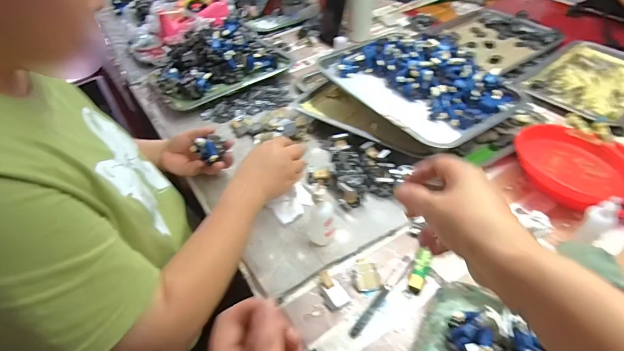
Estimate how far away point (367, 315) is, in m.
0.448
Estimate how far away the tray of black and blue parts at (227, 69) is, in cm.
85.6
